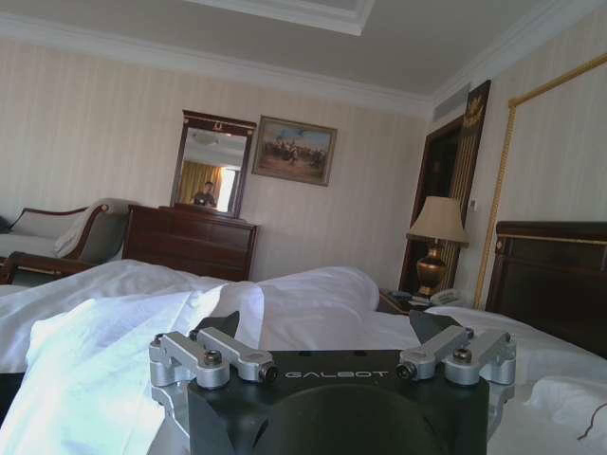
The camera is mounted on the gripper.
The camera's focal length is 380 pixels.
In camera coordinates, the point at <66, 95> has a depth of 3.7 m.
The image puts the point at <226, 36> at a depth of 3.3 m.
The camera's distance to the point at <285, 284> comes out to 1.2 m.
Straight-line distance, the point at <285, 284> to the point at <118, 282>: 0.7 m.
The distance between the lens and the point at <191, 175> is 3.8 m.
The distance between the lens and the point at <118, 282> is 1.5 m.
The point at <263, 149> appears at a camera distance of 3.8 m.
